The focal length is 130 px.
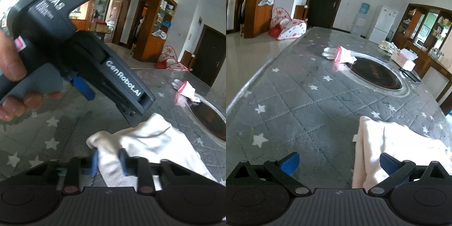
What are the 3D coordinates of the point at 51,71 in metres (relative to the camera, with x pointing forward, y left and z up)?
(0.112, 0.060, 0.042)

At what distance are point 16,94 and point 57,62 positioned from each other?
0.049 meters

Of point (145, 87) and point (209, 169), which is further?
point (209, 169)

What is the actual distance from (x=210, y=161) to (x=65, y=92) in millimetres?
360

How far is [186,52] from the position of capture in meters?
3.097

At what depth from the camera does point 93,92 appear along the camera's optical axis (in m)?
0.231

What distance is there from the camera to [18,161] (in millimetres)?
131

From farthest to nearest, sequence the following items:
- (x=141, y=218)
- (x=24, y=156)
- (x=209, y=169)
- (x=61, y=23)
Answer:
(x=209, y=169), (x=24, y=156), (x=61, y=23), (x=141, y=218)

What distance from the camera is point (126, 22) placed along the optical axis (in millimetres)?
3882

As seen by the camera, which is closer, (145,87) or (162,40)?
(145,87)

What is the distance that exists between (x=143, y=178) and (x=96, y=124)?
16.2 centimetres

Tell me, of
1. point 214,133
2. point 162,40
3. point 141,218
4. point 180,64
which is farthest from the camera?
point 162,40

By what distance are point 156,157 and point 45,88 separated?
0.533 ft

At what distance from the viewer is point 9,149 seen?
137 mm

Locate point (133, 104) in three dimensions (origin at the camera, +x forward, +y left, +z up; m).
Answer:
(0.095, -0.015, 0.007)

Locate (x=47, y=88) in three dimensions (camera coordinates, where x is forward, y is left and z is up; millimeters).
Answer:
(116, 65, 25)

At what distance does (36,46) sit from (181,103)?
1.332 feet

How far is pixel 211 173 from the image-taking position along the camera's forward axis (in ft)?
0.609

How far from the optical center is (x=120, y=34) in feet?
13.619

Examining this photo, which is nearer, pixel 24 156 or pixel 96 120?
pixel 24 156

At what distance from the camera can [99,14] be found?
3.774m

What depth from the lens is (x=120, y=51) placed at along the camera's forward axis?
12.184ft
